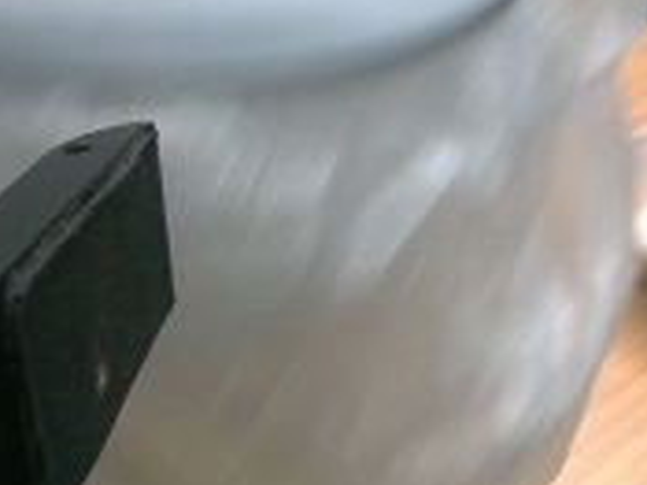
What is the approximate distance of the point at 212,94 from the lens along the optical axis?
114mm

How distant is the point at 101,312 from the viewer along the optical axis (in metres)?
0.09

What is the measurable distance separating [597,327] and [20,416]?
14.1cm

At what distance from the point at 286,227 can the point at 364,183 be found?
0.049 ft

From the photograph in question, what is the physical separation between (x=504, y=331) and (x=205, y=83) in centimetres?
8.2

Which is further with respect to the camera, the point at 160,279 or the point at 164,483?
the point at 164,483

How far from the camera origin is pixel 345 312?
12.7 cm

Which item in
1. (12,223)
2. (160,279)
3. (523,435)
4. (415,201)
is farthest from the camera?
(523,435)

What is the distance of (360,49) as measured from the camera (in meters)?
0.12

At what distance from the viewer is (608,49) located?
0.17 metres

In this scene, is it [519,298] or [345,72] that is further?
[519,298]

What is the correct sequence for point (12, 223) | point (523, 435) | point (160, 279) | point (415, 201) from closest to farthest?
point (12, 223) → point (160, 279) → point (415, 201) → point (523, 435)

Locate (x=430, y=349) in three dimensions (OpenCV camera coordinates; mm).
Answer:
(20, 19, 144)

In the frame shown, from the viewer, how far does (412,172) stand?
0.425ft

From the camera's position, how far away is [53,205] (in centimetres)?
8.2

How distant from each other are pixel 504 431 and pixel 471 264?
0.131 feet

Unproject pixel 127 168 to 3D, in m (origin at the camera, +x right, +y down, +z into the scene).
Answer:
(-0.021, -0.008, 0.091)

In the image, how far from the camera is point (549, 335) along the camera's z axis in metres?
0.17

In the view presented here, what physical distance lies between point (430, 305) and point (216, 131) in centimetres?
4.9

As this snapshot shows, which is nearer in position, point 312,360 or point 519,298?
point 312,360

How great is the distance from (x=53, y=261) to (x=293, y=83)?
0.171 ft

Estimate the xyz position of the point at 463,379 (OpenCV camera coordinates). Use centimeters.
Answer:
(2.7, 2.6, 15.4)

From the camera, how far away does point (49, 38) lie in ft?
0.37
